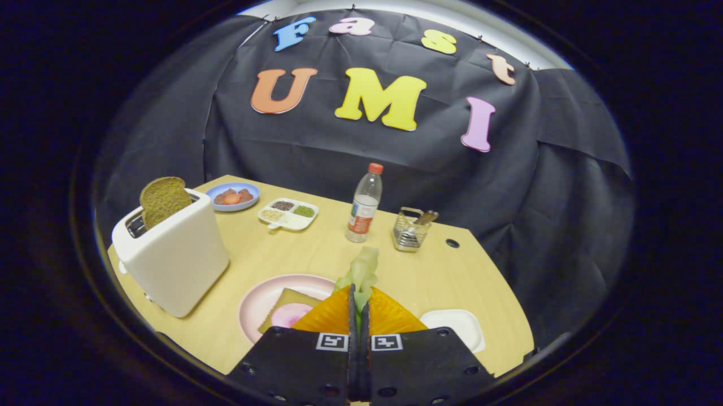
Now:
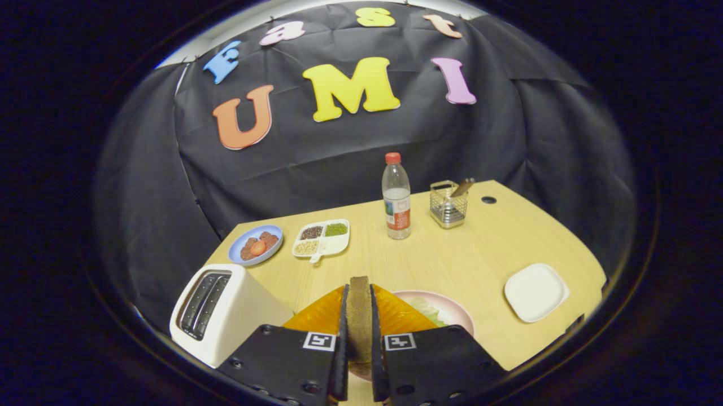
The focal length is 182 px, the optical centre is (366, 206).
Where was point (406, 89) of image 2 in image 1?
[428, 117]
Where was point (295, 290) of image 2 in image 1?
[241, 244]
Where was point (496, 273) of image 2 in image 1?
[421, 303]
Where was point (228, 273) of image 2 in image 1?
[195, 198]
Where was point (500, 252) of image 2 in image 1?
[433, 285]
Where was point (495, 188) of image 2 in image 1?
[464, 236]
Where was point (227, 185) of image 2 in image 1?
[236, 140]
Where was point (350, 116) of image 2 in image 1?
[366, 122]
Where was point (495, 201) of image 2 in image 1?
[457, 246]
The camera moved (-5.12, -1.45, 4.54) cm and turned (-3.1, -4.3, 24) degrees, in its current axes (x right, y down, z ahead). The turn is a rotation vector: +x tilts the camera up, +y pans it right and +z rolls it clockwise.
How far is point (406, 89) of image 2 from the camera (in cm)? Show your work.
Match in image 1: (428, 117)
Lens distortion: too large to triangulate
Depth ≈ 58.3 cm
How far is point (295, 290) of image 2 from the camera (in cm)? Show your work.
Match in image 1: (241, 244)
Lens distortion: too large to triangulate
Depth ≈ 32.1 cm
